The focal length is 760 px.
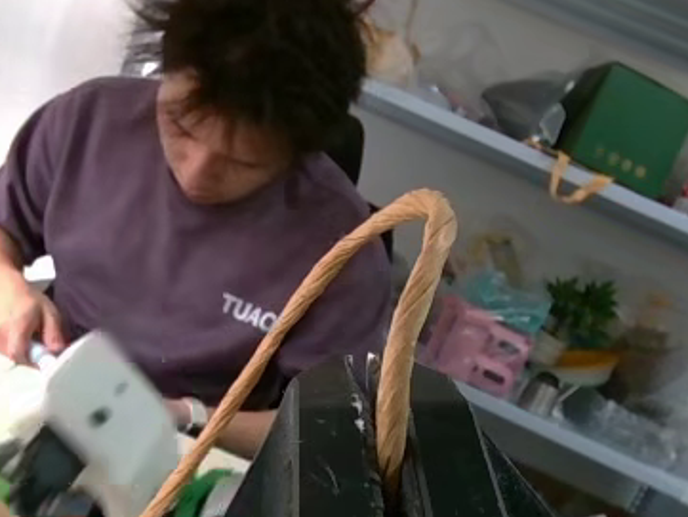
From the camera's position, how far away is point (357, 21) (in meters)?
0.792

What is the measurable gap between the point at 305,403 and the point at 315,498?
14 mm

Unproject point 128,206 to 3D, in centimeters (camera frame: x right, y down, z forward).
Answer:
(-25.0, -6.0, 86.7)

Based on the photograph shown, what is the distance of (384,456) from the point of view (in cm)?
7.0

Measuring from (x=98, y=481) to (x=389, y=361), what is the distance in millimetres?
222

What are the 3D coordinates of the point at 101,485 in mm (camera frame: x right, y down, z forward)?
(-89, 84, 265)

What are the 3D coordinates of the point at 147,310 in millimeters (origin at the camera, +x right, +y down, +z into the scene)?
(-230, 60, 865)

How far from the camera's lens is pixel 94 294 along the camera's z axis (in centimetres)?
87.3

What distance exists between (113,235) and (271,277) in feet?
0.626

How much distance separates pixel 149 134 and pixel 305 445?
85.4 cm

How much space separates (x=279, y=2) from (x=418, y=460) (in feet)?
2.365

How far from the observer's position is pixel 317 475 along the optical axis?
6.4cm

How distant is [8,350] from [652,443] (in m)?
1.297

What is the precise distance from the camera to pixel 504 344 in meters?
1.550

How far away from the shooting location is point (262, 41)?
28.92 inches

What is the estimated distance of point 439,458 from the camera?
0.227 ft

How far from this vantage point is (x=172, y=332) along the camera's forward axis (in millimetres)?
862

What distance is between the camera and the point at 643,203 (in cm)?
144.1
